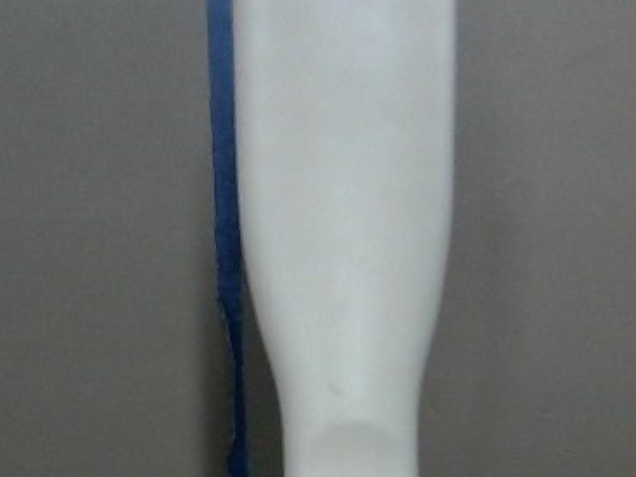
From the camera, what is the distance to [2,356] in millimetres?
308

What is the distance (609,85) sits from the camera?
1.053 feet

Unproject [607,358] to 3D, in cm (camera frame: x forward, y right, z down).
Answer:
(31.9, 11.4, 4.8)

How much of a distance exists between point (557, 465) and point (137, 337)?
174 millimetres

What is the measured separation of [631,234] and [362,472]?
0.204m

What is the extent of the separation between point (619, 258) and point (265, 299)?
7.82 inches

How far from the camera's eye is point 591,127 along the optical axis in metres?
0.320

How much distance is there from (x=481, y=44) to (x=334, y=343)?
0.633 ft

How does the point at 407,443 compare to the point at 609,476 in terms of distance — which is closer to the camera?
the point at 407,443

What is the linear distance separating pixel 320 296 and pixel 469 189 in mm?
167

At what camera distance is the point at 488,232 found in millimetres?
317

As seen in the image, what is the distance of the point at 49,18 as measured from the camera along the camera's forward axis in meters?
0.312

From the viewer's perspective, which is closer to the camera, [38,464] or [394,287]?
[394,287]

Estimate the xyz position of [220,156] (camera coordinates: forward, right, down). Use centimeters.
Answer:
(31.4, -3.8, -3.2)

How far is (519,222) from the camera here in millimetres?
318

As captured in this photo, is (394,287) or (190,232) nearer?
(394,287)

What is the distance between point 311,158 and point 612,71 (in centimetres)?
19.7

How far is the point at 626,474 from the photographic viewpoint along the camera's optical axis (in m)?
0.318

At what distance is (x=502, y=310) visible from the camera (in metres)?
0.317

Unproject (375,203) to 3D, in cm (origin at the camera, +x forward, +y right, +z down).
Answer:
(16.7, 1.2, -0.7)

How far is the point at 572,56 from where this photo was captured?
320 millimetres
